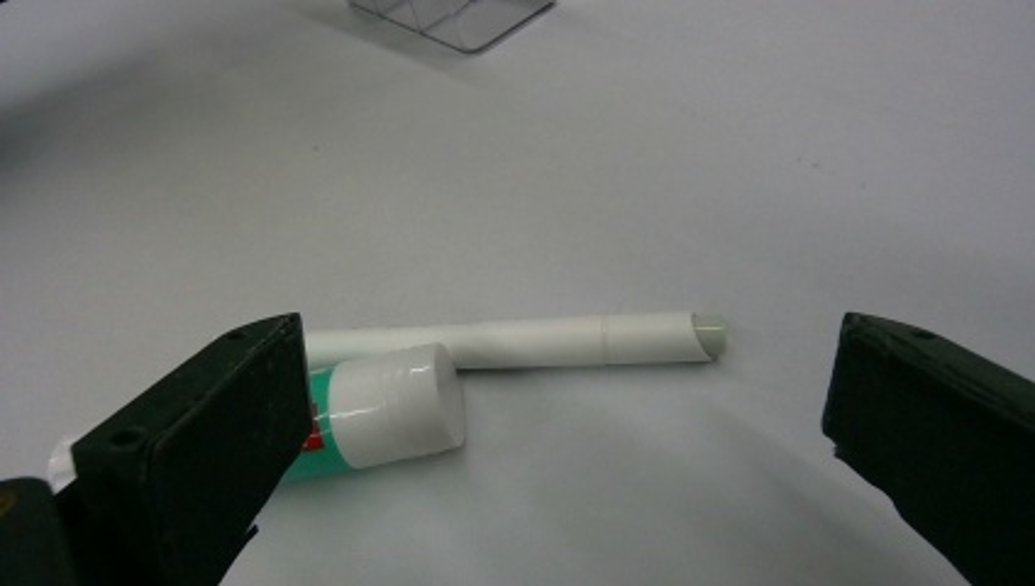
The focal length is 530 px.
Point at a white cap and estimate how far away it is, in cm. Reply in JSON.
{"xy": [394, 394], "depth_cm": 11.9}
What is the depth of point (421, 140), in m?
0.22
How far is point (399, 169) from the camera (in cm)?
20.8
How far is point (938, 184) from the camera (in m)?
0.15
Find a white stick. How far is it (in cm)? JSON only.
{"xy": [648, 338], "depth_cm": 13.5}
